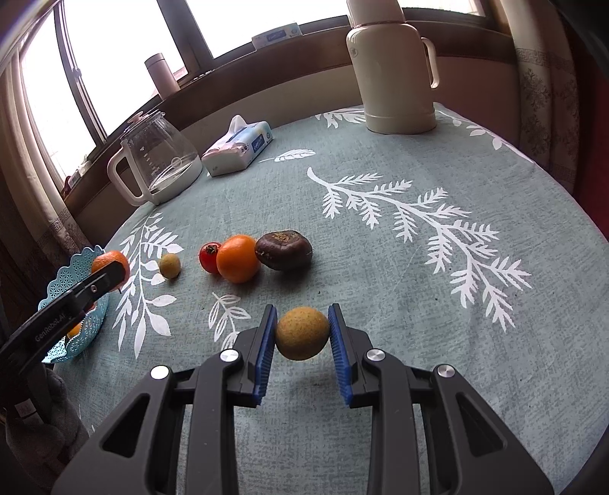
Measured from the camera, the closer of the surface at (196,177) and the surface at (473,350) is the surface at (473,350).
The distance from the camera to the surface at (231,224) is 0.265m.
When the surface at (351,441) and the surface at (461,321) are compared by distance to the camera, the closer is the surface at (351,441).
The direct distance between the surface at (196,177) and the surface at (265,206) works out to 0.304m.
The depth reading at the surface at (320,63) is 0.454m.
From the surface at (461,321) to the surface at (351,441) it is 0.093m.
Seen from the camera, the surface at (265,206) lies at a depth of 0.267m.
